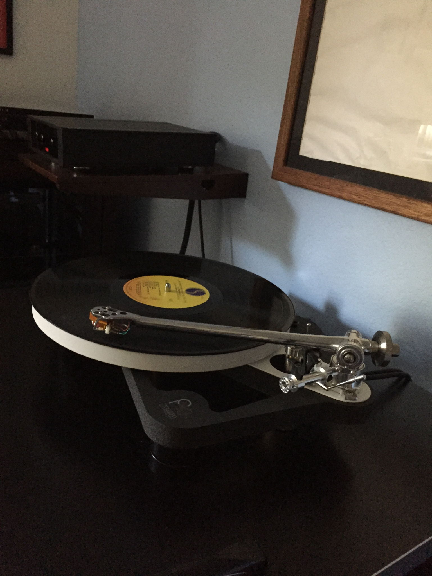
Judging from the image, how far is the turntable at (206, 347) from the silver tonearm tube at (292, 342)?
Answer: approximately 8.9 cm
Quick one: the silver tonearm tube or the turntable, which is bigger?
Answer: the turntable
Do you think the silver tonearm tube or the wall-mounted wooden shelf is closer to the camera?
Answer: the silver tonearm tube
